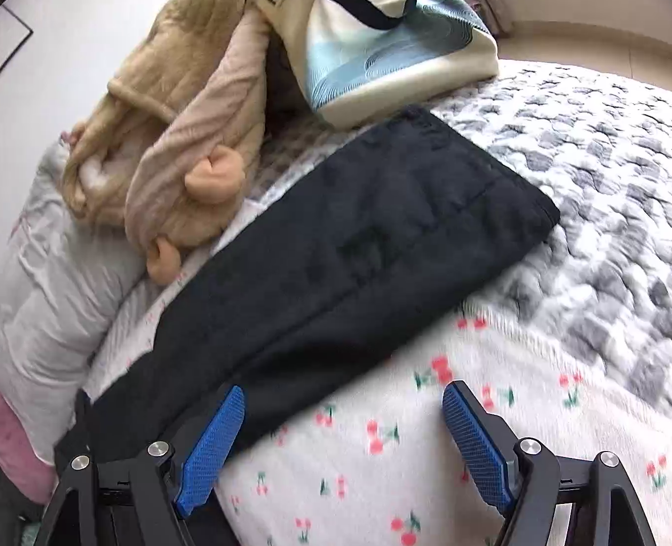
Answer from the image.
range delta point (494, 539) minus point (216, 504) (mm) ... -86
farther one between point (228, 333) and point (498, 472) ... point (228, 333)
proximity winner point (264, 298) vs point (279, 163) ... point (264, 298)
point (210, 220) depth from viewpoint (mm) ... 366
